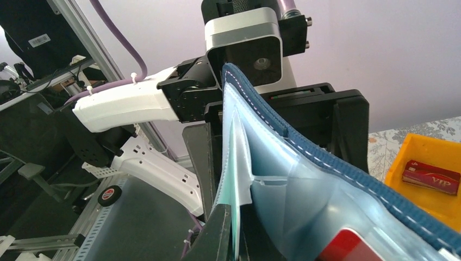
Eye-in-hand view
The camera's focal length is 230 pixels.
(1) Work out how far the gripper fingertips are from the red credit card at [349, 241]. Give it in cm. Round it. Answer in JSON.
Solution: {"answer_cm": 4}
